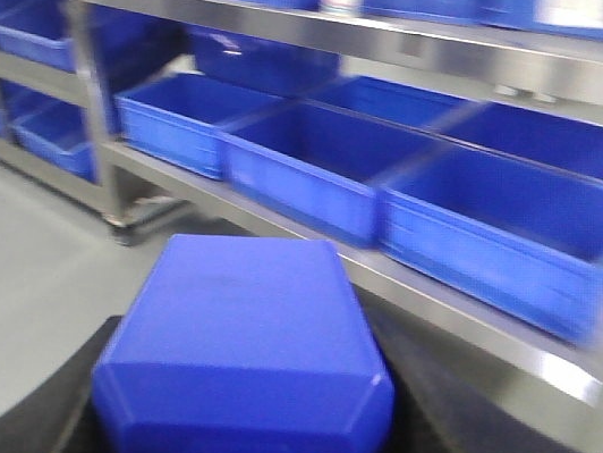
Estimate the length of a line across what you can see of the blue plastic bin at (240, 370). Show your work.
Physical size ≈ 4.6 cm
Edges: (95, 370), (385, 370)
Size in pixels = 385 - 95 = 290 px
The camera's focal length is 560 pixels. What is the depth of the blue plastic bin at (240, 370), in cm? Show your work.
Distance from the camera = focal length * physical size / size in pixels = 560 * 4.6 / 290 = 8.9 cm
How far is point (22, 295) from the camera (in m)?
1.78
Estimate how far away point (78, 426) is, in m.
0.08
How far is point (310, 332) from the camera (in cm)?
9.8
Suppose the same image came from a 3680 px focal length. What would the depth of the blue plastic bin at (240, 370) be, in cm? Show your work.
Distance from the camera = focal length * physical size / size in pixels = 3680 * 4.6 / 290 = 58.4 cm
